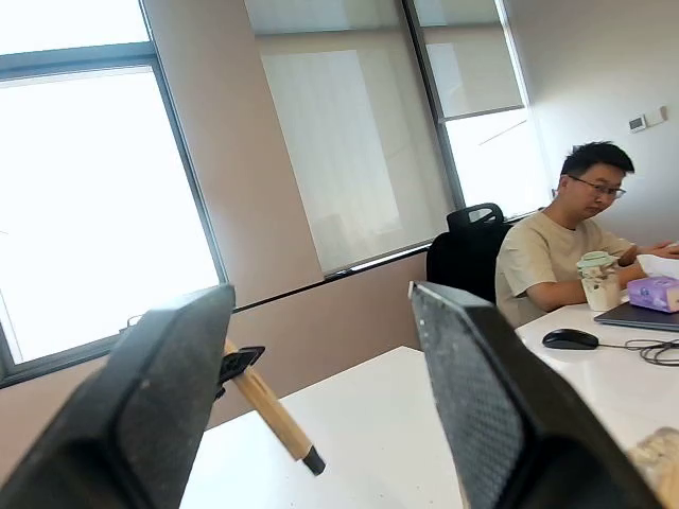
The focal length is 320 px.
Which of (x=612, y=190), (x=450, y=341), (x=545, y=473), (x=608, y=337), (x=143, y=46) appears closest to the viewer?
(x=545, y=473)

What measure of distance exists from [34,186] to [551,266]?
2051 millimetres

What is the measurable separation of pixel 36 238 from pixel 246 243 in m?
0.859

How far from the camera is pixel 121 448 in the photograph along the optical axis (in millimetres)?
53

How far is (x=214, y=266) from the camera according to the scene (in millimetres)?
1561

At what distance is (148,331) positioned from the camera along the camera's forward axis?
0.070 m

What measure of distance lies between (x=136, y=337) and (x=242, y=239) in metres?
1.523

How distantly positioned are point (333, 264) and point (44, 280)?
130.0cm

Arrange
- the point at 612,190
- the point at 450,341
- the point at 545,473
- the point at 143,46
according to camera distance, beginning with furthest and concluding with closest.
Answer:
the point at 143,46
the point at 612,190
the point at 450,341
the point at 545,473

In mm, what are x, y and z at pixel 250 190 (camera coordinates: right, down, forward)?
(-391, -398, 1550)

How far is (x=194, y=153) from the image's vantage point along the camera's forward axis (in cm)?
147.7

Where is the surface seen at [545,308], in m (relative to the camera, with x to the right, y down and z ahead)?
(0.671, 0.110, 1.015)

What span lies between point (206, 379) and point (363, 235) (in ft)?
5.918

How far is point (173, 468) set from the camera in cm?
6.9

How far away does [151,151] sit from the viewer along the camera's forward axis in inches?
59.07

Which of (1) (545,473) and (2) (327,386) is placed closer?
(1) (545,473)

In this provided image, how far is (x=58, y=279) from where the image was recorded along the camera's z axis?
137.3 cm

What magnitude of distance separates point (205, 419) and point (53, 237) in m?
1.742

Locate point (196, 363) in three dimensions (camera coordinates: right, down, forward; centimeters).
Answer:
(-3.3, 2.2, 8.0)

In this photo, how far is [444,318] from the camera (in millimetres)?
80

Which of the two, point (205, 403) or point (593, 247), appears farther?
point (593, 247)

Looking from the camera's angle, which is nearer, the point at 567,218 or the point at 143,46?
the point at 567,218

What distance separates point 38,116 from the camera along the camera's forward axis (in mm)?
1365
